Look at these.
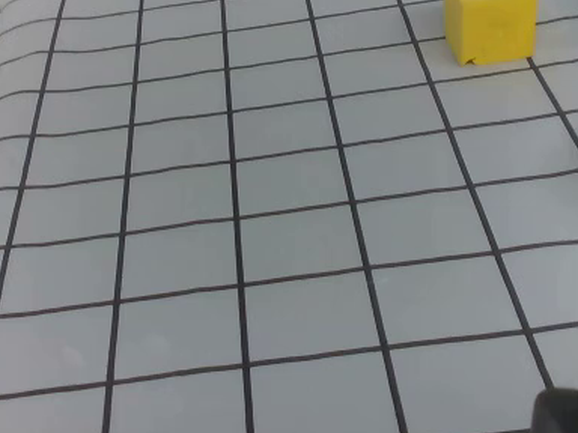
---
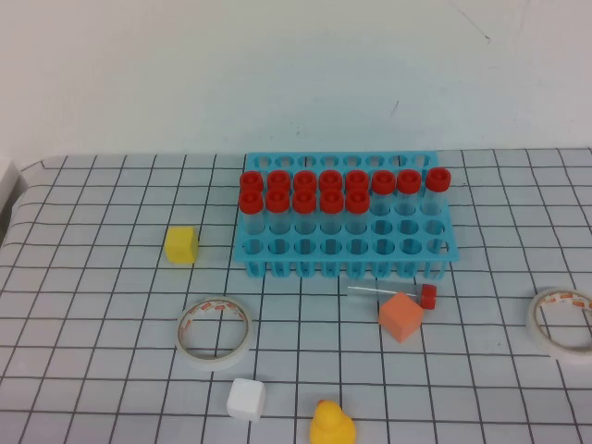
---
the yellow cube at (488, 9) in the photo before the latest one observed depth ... 44.5 centimetres
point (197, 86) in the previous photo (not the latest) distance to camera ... 47.9 centimetres
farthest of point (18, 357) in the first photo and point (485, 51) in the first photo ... point (485, 51) in the first photo
